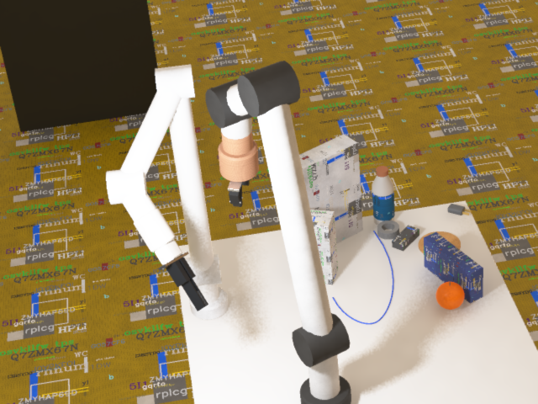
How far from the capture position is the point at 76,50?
4.75 meters

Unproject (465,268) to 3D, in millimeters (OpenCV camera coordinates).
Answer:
(442, 150, 2826)

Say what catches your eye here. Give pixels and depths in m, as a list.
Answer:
- bottle (382, 196): 3.077 m
- box (405, 237): 3.049 m

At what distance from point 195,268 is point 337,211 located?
41.0 cm

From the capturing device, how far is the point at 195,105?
16.304 feet

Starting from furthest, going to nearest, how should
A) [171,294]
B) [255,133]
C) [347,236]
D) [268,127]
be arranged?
1. [255,133]
2. [171,294]
3. [347,236]
4. [268,127]

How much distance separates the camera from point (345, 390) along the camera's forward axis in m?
2.62

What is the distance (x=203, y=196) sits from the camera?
2.72 meters

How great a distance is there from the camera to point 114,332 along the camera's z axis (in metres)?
3.88

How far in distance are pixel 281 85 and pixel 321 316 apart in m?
0.49

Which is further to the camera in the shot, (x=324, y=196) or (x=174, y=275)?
(x=324, y=196)

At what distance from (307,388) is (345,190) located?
1.909ft

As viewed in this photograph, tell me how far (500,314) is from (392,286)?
0.26 meters

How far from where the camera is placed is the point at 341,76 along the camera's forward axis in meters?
5.06

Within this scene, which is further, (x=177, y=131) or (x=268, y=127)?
(x=177, y=131)

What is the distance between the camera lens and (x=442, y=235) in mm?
3072

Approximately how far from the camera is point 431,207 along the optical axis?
3177mm

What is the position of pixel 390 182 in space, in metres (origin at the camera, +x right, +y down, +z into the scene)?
(0.297, -0.048, 3.074)
